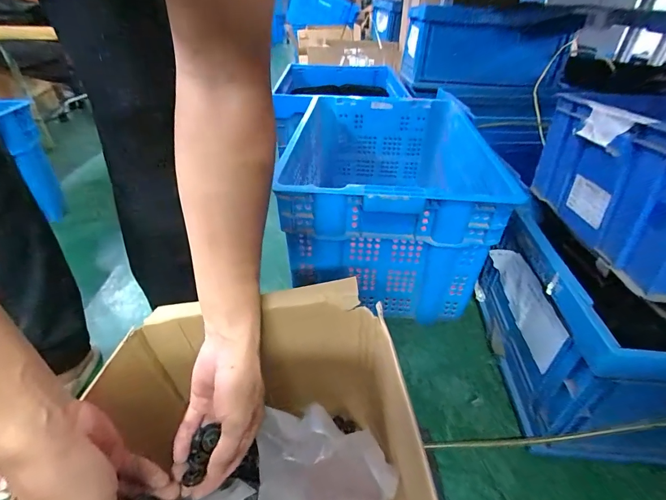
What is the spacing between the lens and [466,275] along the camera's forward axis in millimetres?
648

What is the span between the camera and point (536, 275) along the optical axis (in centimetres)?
54.0

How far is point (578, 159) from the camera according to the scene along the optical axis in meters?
0.52

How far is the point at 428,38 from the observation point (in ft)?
4.07

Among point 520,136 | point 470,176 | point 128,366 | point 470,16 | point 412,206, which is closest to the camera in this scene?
point 128,366

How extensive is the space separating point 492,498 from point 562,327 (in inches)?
9.94

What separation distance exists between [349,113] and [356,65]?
0.67 meters

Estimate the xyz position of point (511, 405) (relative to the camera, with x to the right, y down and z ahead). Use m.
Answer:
(0.297, 0.259, 0.570)

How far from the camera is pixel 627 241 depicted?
0.43 m

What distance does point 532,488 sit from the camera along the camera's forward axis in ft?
1.55

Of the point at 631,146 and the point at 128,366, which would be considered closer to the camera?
the point at 128,366

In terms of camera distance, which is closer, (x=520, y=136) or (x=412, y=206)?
(x=412, y=206)

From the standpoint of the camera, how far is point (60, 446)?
227mm

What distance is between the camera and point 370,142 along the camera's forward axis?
1.07m

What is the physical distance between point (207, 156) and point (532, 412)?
0.57 meters

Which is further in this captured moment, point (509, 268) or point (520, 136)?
point (520, 136)

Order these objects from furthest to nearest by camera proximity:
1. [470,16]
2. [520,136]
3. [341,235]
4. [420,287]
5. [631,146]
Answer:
[470,16] > [520,136] > [420,287] > [341,235] > [631,146]

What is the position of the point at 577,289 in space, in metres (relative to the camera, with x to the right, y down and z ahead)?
(0.313, 0.051, 0.439)

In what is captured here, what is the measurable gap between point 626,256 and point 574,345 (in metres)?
0.13

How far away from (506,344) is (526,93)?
4.388 feet

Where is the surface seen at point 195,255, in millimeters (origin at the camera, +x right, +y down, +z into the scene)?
(-131, 6, 327)

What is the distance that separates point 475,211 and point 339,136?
61.8cm

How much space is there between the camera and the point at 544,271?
1.636ft
